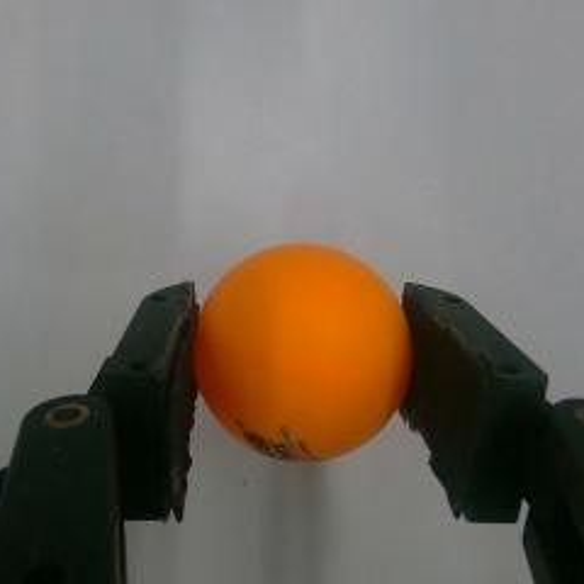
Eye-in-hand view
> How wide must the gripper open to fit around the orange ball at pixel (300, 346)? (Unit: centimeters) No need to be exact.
About 3 cm.
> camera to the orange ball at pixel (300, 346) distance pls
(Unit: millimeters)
76 mm or so.
